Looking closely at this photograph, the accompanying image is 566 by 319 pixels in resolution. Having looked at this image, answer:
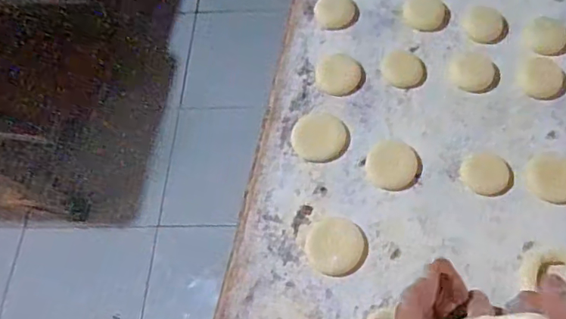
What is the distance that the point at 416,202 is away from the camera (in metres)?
0.492

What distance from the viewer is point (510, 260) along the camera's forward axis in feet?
1.467

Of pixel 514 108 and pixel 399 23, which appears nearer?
pixel 514 108

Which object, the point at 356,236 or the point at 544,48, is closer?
the point at 356,236

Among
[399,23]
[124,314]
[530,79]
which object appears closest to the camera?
[530,79]

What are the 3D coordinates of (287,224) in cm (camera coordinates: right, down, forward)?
(0.7, 6.2, 50.4)

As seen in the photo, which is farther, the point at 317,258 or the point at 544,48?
the point at 544,48

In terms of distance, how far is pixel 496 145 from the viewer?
49.9 centimetres

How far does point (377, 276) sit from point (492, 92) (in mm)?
233

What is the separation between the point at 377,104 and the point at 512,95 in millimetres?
145

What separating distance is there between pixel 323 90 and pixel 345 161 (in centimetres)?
9.0

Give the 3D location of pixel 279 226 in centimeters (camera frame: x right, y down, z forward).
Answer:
(0.0, 6.4, 50.4)

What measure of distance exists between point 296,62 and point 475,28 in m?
0.207

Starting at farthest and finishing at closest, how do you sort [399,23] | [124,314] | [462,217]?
[124,314] > [399,23] > [462,217]

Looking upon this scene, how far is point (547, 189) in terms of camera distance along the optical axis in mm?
470

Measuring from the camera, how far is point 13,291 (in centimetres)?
162.2

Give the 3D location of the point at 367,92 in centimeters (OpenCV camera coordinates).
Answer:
(9.3, -7.3, 55.2)

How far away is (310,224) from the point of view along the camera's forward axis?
499mm

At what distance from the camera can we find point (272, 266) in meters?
0.490

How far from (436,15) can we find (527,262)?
0.299 meters

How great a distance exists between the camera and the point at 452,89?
53.6cm

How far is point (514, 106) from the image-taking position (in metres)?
0.515

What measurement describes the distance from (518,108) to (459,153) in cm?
8.3
